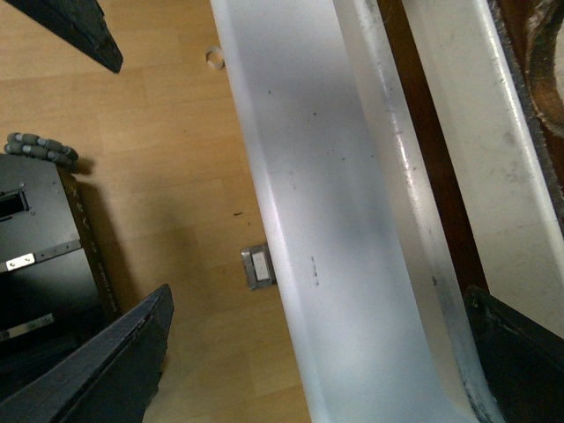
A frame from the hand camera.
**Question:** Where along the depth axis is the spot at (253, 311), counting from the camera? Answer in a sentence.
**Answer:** The range from the camera to the spot at (253, 311) is 967 mm.

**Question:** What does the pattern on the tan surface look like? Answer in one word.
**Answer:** woodgrain

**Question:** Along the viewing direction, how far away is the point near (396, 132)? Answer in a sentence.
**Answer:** The camera is separated from the point near (396, 132) by 100 mm.

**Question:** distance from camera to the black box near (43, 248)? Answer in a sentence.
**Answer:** The photo places the black box near (43, 248) at a depth of 739 mm.

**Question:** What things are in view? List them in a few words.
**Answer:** black box, pale panel, small grey object, tan surface, dark gripper fingers

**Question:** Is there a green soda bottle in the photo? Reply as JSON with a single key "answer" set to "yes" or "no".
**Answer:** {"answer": "no"}

